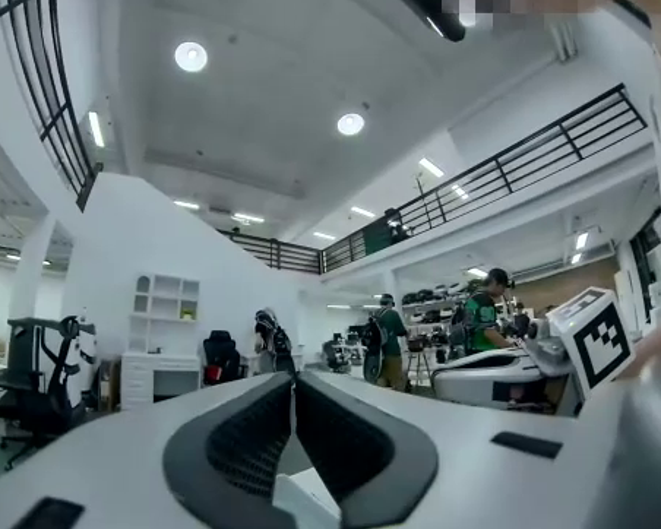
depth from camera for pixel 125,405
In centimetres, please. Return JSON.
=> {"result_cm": 156.0}
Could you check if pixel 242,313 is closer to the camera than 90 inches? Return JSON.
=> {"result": false}
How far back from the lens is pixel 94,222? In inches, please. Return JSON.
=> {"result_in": 81.7}
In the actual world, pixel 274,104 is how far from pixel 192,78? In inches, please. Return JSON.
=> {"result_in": 72.5}
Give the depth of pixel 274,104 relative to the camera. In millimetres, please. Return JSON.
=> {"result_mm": 4110}
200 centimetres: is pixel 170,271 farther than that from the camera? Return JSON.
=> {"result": true}
